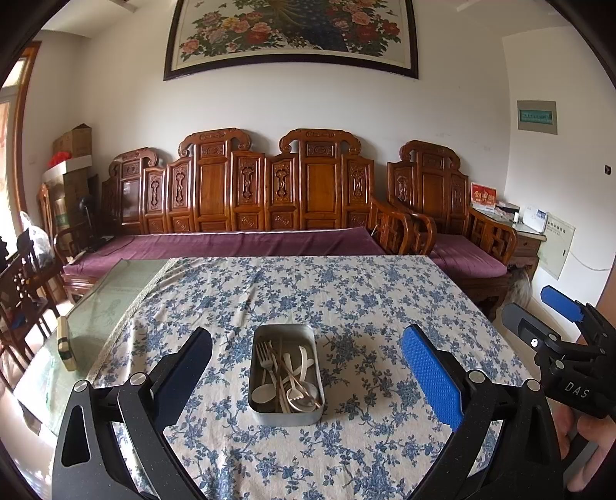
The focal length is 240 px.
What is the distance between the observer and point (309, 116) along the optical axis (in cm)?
133.2

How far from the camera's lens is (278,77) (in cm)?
120.1

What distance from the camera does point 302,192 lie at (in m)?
1.448

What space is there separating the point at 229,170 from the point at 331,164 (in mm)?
657

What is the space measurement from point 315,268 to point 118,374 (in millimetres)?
683

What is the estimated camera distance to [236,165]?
138.7 centimetres

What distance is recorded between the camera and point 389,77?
1200 millimetres

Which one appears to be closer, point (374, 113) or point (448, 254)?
point (448, 254)

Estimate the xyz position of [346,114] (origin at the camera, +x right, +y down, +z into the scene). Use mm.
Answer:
(257, -973, 1331)

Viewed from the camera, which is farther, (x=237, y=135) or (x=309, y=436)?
(x=237, y=135)

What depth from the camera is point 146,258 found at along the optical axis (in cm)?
110.4

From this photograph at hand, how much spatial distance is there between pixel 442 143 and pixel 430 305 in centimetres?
141.8

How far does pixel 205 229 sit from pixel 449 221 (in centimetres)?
174.1

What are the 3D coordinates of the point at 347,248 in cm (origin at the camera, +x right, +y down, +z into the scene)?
(21.2, -7.0, 124.1)

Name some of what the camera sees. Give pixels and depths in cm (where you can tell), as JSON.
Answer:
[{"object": "carved wooden sofa", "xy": [270, 192], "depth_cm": 144.2}, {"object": "rectangular metal tin", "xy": [287, 417], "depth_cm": 30.8}, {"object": "glass-topped table", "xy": [112, 292]}, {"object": "blue-flowered tablecloth", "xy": [347, 300], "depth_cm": 65.4}, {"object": "fork", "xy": [265, 358], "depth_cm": 45.2}]

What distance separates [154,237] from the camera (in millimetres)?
1371

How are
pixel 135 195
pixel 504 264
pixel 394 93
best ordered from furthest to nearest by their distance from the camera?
pixel 135 195, pixel 394 93, pixel 504 264

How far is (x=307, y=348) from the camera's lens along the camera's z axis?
0.491m
